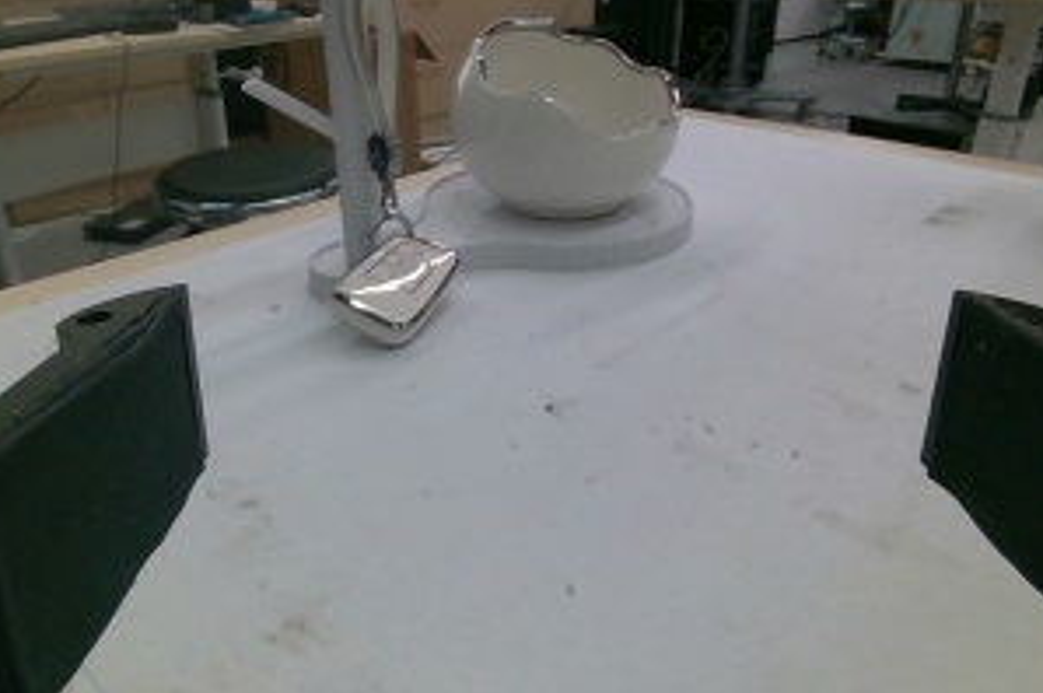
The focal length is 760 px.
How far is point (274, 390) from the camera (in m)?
0.308
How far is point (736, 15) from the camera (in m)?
3.450
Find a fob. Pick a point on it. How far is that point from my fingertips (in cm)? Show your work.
Where the fingertips would meet: at (551, 327), depth ~ 11.4 cm
Fob: at (386, 295), depth ~ 34.4 cm
Forward = object depth - fingertip depth = 34.4 - 11.4 = 23.0 cm
Right of the fingertips ~ -5.5 cm
Down from the fingertips ~ 0.1 cm
Straight-line distance = sqrt(forward**2 + right**2 + down**2) = sqrt(23.0**2 + (-5.5)**2 + 0.1**2) = 23.6 cm
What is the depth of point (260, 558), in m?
0.224
